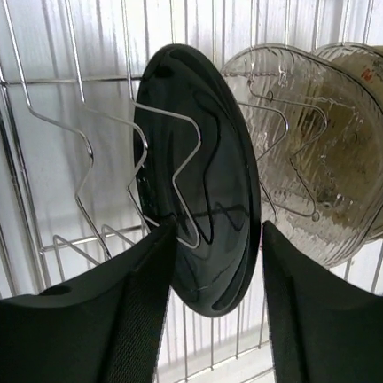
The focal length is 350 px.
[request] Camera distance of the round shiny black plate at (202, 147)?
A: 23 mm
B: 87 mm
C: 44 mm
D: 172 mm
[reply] D: 172 mm
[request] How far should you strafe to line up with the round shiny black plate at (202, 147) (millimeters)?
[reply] Left: 9 mm
